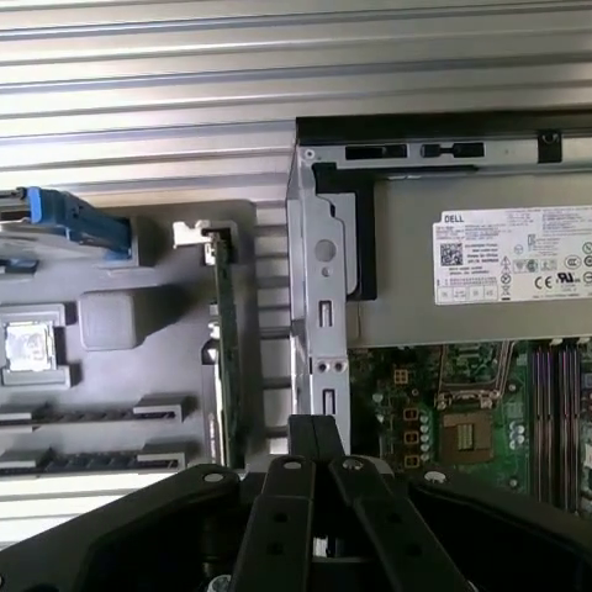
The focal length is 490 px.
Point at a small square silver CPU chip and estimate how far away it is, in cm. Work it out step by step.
Position in the image: (27, 339)
Endpoints: (28, 322), (31, 370)
Size in pixels = √((31 − 28)² + (370 − 322)²) = 48 px
Real size ≈ 3.6 cm
Depth = focal length × real size ÷ size in pixels = 490 × 3.6 ÷ 48 = 36.8 cm
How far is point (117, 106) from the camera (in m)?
0.37
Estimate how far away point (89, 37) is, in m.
0.36
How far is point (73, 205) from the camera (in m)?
0.24
